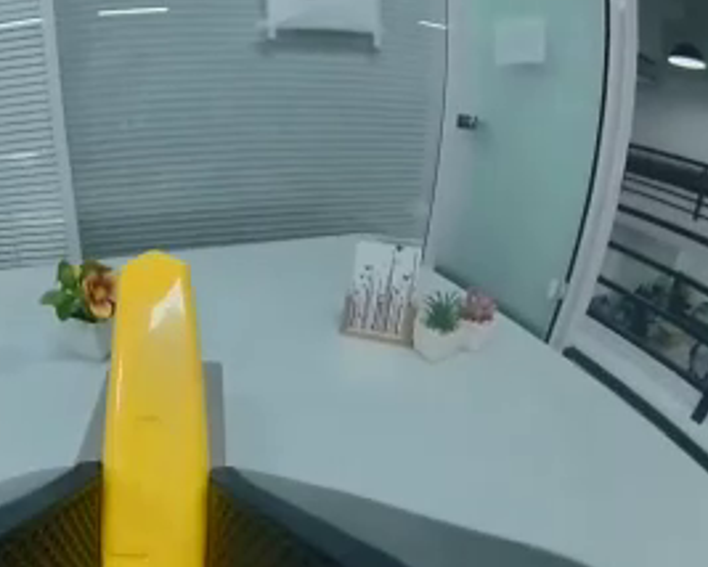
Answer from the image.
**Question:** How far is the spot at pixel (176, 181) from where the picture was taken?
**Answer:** 92.3 cm.

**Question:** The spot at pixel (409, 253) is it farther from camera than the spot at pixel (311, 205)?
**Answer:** Nope.

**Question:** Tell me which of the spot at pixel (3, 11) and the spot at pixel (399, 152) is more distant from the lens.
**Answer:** The spot at pixel (399, 152).

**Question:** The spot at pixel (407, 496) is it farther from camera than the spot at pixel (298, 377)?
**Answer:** Nope.

